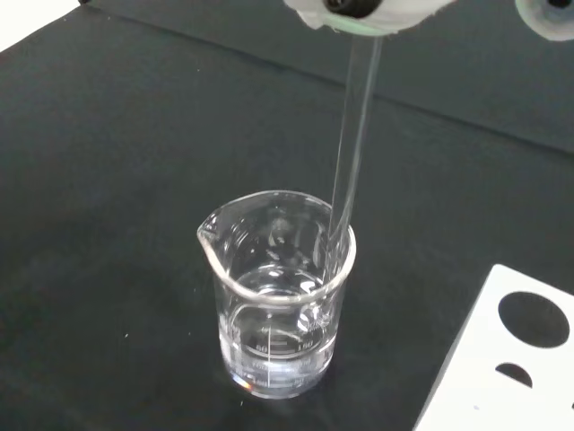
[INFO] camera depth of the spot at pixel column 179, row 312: 13.3in
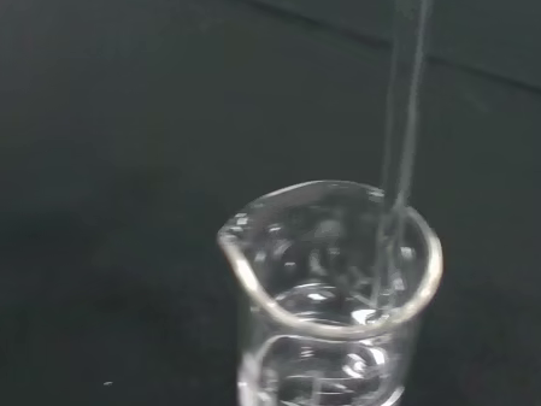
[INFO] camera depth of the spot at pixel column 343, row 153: 17.0in
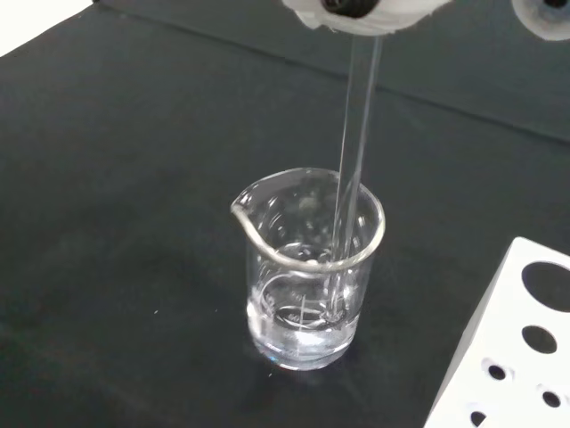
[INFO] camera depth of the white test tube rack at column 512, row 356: 9.2in
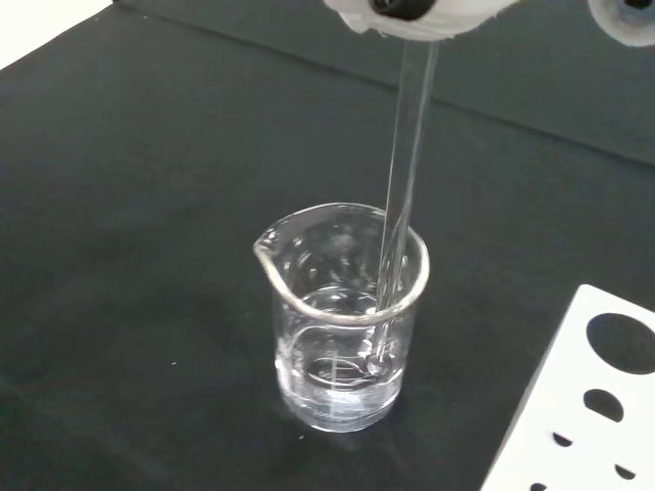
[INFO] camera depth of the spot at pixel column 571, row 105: 20.5in
